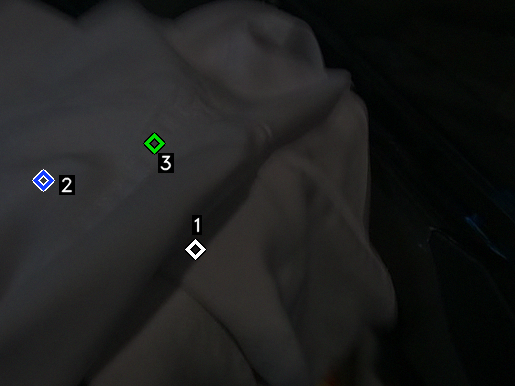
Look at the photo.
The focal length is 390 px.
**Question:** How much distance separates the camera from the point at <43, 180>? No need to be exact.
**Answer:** Its depth is about 4 in.

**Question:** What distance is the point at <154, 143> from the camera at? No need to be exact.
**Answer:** Estimated at 4 in.

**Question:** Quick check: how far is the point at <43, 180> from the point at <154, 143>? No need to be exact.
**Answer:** Just about 1 in.

